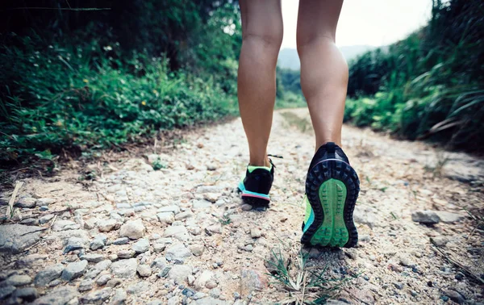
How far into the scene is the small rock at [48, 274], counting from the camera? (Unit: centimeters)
40.7 centimeters

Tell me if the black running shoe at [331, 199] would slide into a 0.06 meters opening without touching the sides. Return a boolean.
False

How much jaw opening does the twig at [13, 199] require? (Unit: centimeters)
1.0 centimeters

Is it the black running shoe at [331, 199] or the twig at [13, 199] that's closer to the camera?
The black running shoe

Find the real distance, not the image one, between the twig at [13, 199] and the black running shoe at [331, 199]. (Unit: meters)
0.659 meters

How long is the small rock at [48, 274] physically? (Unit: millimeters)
53 millimeters

